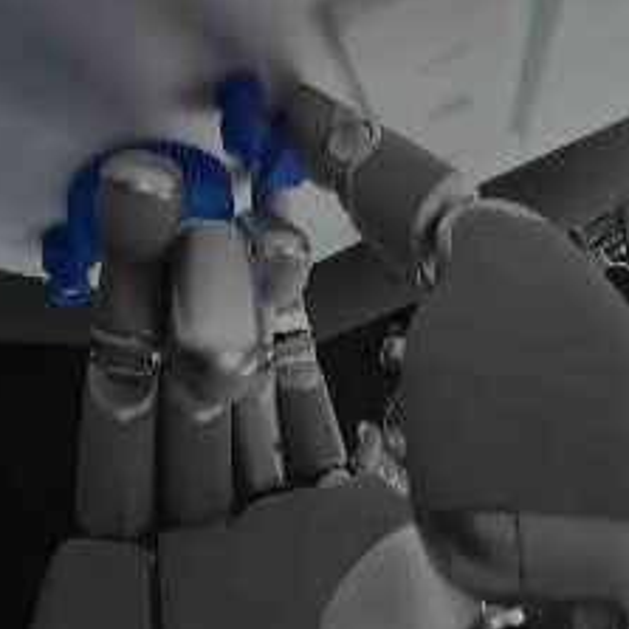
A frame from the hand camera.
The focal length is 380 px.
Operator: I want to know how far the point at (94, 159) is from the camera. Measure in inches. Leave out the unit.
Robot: 4.1
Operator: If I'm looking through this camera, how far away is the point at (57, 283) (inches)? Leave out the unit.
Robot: 4.9
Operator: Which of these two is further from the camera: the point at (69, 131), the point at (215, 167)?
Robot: point at (215, 167)
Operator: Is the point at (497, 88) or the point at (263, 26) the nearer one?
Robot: point at (263, 26)
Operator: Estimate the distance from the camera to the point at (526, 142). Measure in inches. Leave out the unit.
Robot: 7.0
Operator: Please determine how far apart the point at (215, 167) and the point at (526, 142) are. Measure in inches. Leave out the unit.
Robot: 6.4
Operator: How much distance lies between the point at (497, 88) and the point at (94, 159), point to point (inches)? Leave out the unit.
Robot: 5.7
